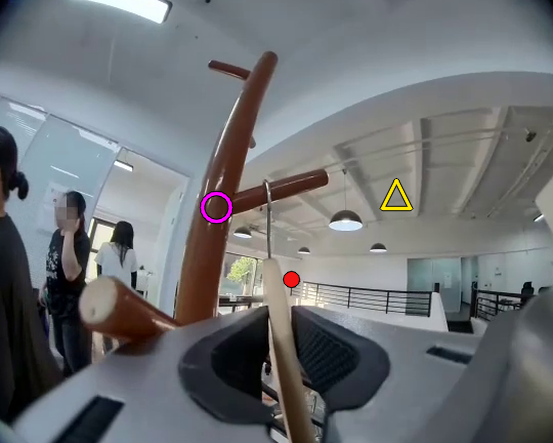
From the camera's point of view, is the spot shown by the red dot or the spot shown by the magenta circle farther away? the spot shown by the red dot
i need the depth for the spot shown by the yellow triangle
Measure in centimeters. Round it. 386 cm
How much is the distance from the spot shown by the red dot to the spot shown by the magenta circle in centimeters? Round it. 795 cm
